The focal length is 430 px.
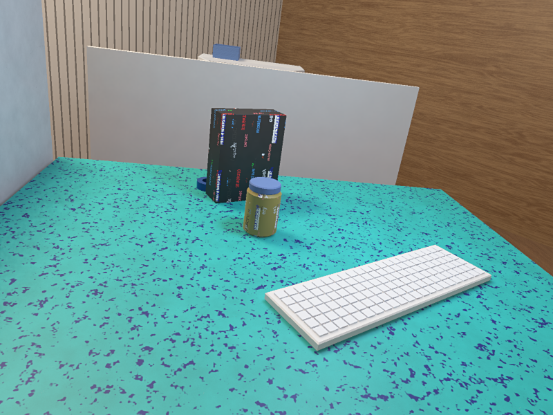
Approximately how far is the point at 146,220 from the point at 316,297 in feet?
1.317

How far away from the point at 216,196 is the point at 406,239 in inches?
17.16

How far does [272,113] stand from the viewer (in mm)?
997

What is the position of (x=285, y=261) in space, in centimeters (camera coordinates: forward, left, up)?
(79.6, -1.7, -10.0)

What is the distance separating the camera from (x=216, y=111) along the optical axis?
3.110 feet

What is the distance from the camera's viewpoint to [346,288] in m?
0.709

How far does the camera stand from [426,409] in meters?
0.516

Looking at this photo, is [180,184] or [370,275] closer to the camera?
[370,275]

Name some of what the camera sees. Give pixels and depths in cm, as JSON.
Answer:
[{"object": "keyboard", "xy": [372, 294], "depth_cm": 70.1}, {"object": "box", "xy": [242, 150], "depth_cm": 98.1}, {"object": "jar", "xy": [262, 207], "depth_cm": 84.1}]

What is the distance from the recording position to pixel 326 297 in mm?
675

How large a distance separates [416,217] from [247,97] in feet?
2.385

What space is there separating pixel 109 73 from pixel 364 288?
113.0 centimetres

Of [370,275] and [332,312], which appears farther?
[370,275]

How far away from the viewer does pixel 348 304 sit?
2.192ft

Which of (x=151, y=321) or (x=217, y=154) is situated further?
(x=217, y=154)

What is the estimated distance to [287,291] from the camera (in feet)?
2.222

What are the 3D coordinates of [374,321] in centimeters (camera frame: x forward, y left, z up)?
(64.1, -14.5, -16.9)

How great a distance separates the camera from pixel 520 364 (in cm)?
61.4
